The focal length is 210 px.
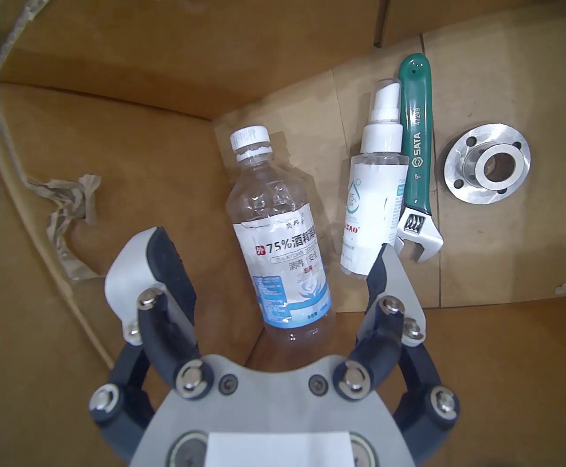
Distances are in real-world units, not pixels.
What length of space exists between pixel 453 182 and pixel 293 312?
15.7cm

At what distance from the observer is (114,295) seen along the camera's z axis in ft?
0.26

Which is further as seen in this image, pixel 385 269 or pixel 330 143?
pixel 330 143

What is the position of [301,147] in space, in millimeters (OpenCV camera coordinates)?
(23, -79, 187)

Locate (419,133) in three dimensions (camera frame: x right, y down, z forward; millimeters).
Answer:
(101, -72, 143)

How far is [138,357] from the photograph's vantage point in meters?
0.07

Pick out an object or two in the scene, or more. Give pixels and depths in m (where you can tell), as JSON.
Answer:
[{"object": "clear bottle", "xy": [279, 230]}, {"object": "green-handled wrench", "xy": [415, 147], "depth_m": 0.147}, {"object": "white spray bottle", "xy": [376, 189], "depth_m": 0.147}, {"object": "metal flange", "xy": [487, 164]}]

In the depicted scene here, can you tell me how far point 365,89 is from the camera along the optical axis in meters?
0.16

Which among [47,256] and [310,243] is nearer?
[47,256]

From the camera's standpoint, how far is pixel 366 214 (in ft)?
0.51

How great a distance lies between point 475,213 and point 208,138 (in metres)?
0.24

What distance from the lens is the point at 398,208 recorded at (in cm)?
15.4

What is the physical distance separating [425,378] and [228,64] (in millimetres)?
183

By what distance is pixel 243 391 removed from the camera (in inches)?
2.19

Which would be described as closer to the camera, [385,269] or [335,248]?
[385,269]

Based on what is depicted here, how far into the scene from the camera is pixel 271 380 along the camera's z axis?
0.06m

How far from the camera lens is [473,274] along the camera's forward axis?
0.17 m

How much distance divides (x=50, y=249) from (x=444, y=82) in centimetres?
24.8
